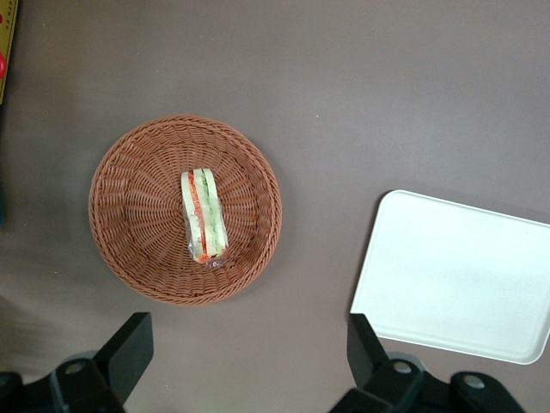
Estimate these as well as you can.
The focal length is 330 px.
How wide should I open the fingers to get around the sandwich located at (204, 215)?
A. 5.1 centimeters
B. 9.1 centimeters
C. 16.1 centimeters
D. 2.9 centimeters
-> A. 5.1 centimeters
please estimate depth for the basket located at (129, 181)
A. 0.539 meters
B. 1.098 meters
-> A. 0.539 meters
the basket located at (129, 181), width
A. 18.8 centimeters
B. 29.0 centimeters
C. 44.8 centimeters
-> B. 29.0 centimeters
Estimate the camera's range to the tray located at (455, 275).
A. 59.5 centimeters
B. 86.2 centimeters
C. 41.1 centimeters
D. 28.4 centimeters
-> A. 59.5 centimeters
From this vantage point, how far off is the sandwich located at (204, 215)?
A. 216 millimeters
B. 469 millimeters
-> B. 469 millimeters
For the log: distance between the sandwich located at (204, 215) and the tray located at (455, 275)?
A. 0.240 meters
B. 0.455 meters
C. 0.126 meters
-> B. 0.455 meters
